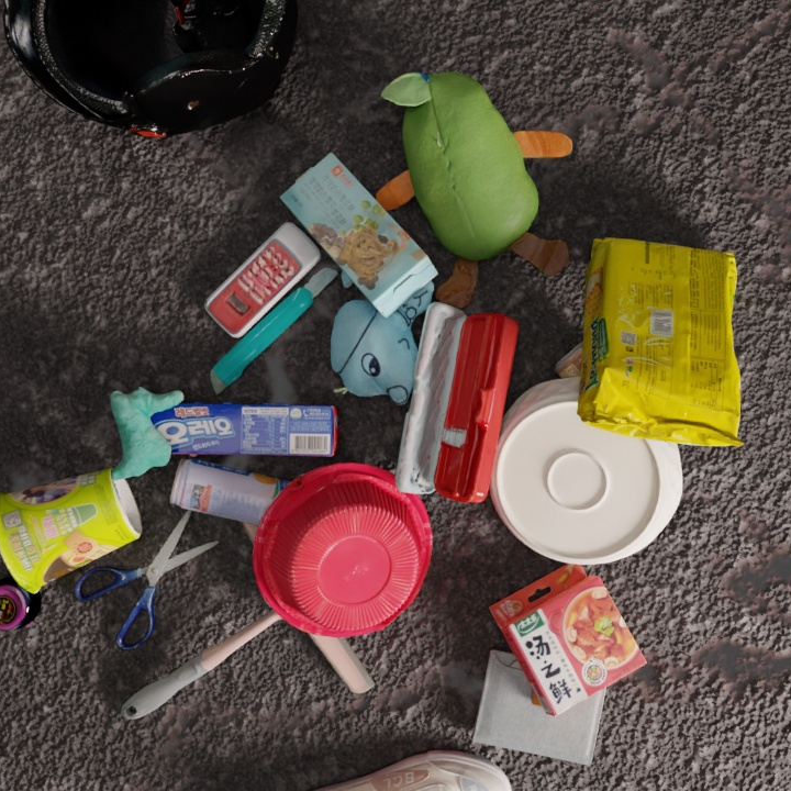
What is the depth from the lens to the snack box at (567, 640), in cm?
105.2
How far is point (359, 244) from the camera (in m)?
1.03
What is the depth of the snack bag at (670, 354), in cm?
101.2
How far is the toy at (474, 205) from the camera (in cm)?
104.7
